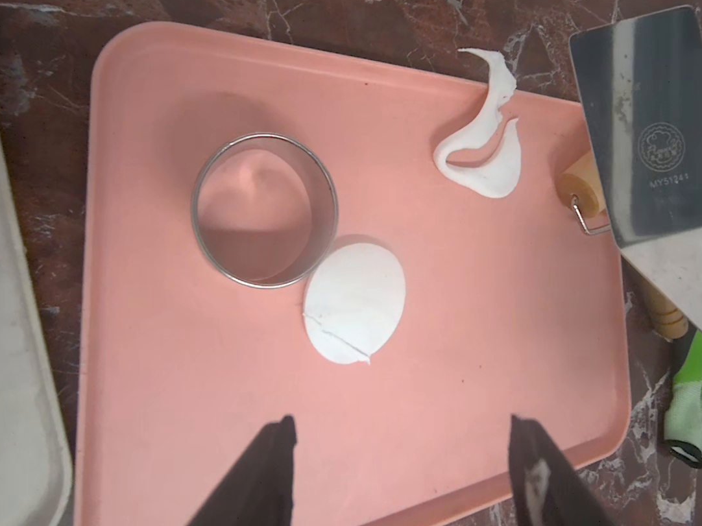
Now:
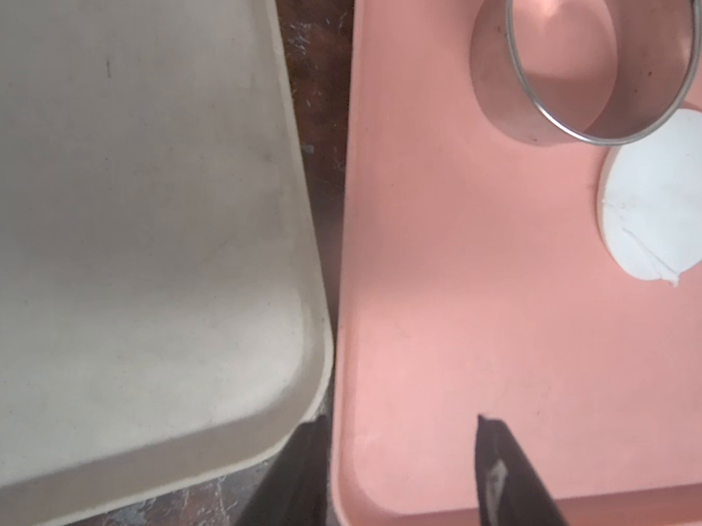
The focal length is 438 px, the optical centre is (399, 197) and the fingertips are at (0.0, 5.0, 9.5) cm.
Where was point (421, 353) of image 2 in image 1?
[161, 456]
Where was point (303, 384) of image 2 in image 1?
[47, 506]
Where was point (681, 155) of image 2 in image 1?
[360, 273]
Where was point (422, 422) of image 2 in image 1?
[164, 513]
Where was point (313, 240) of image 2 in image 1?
[52, 386]
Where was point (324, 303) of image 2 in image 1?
[62, 434]
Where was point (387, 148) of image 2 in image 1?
[123, 302]
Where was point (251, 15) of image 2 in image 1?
out of view
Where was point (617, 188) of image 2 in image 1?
[314, 303]
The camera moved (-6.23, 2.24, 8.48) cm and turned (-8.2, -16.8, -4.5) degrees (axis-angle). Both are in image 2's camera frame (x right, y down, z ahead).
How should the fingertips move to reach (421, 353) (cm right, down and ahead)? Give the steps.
In image 1: (161, 456)
Lens distortion: small
With the camera's turn undone = (161, 456) rotated by (8.2, 16.8, 4.5) degrees = (304, 345)
Shift in x = 304 − 421 = -117 px
Pixels from centre = 304 − 399 = -95 px
Depth = (focal length × move right − pixels from centre × move ahead) ÷ shift = (438 × (-6.23) − (-95) × 8.48) ÷ (-117) = (-2728.74 − (-805.6)) ÷ (-117) = -1923.14 ÷ (-117) = 16.4 cm
Right of the camera ≈ 0.9 cm
Down from the camera ≈ 5.5 cm
From the fingertips = (right, down, depth) − fingertips = (0.9, 5.5, 16.4) − (0.0, 5.0, 9.5) = (0.9, 0.5, 6.9) cm
Between the fingers? no
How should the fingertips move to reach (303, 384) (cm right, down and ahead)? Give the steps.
In image 1: (47, 506)
Lens distortion: small
With the camera's turn undone = (47, 506) rotated by (8.2, 16.8, 4.5) degrees = (223, 364)
Shift in x = 223 − 303 = -80 px
Pixels from centre = 223 − 399 = -176 px
Depth = (focal length × move right − pixels from centre × move ahead) ÷ shift = (438 × (-6.23) − (-176) × 8.48) ÷ (-80) = (-2728.74 − (-1492.48)) ÷ (-80) = -1236.26 ÷ (-80) = 15.5 cm
Right of the camera ≈ -3.4 cm
Down from the camera ≈ 6.2 cm
From the fingertips = (right, down, depth) − fingertips = (-3.4, 6.2, 15.5) − (0.0, 5.0, 9.5) = (-3.4, 1.2, 6.0) cm
Between the fingers? no
